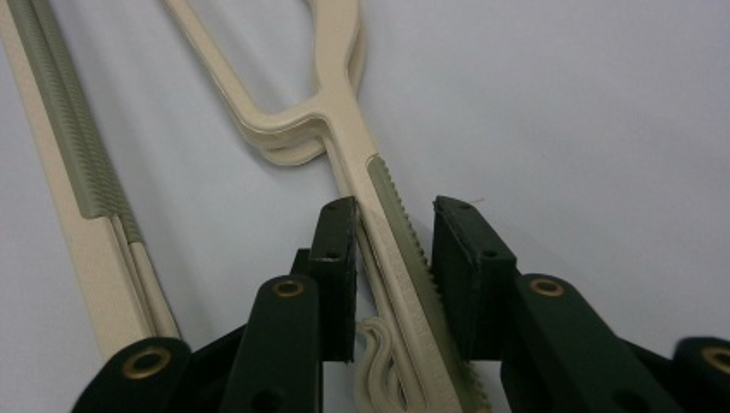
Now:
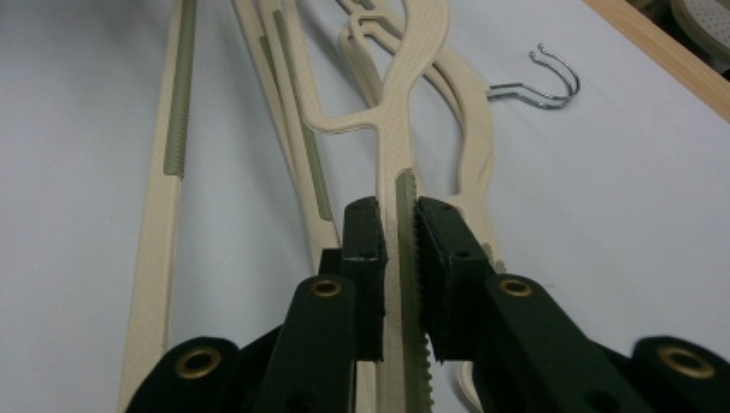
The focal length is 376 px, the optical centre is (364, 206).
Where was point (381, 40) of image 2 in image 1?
out of view
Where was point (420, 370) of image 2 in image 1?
on the gripper
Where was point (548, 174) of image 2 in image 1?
[452, 43]
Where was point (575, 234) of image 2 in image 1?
[505, 115]
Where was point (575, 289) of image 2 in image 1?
[516, 196]
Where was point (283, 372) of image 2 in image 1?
on the gripper
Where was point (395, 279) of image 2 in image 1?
moved
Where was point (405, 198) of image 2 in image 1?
moved
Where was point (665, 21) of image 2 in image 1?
out of view
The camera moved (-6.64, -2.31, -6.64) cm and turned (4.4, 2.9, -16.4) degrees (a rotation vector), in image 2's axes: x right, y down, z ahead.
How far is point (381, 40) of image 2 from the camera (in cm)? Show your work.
Match in image 1: out of view, so can't triangulate
Depth ≈ 25.2 cm
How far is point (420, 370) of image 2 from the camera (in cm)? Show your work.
Match in image 1: it moves with the camera, so can't triangulate
Depth ≈ 8.0 cm
